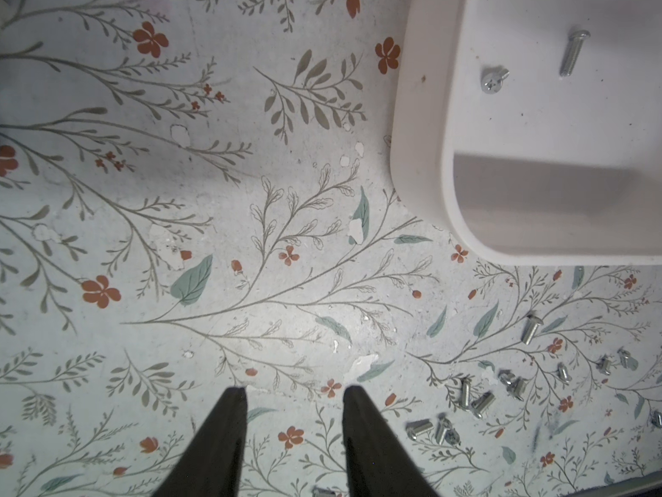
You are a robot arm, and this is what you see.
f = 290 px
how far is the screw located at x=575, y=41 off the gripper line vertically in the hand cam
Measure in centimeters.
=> 11.2 up
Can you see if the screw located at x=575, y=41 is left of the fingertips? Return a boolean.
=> false
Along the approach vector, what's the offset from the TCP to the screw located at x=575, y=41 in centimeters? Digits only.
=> 15.0
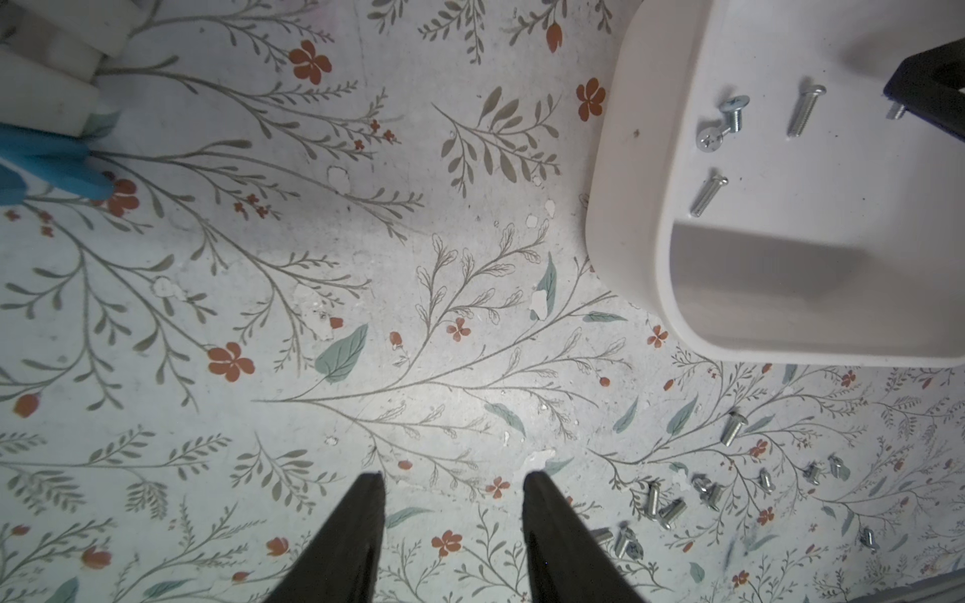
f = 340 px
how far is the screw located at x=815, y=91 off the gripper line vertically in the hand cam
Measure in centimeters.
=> 10.0 up
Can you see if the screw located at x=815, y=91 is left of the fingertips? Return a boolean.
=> false
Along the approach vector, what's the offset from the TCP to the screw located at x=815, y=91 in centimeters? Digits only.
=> 14.5
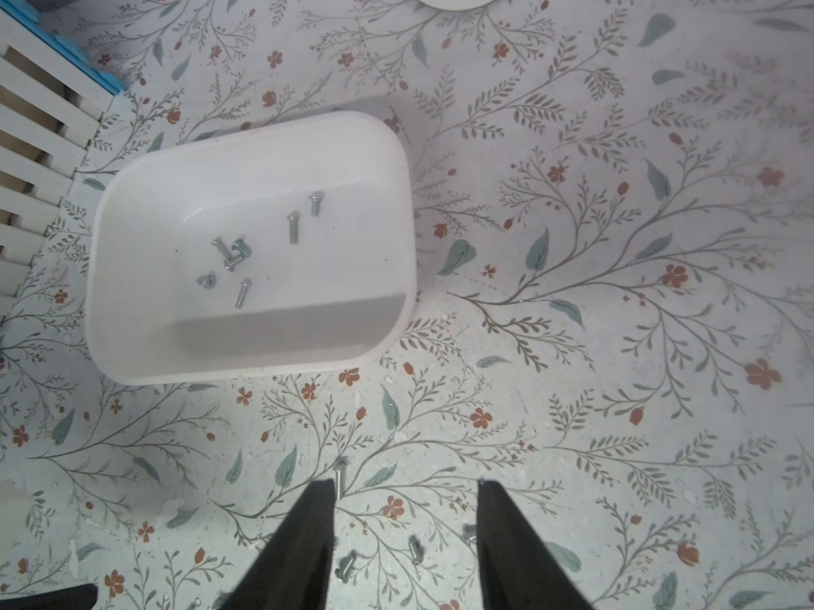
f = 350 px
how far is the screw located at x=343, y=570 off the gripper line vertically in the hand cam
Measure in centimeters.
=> 18.5 down
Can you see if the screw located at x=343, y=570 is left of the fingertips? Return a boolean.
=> true
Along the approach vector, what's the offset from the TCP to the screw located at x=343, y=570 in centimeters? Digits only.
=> 8.2
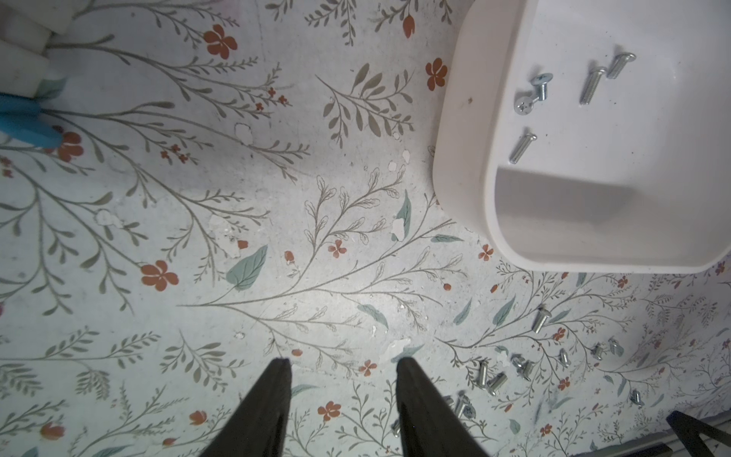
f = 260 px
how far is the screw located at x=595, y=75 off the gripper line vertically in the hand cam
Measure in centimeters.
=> 9.6 up
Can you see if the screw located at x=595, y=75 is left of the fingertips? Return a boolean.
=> false
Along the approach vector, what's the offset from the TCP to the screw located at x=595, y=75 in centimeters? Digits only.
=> 14.9
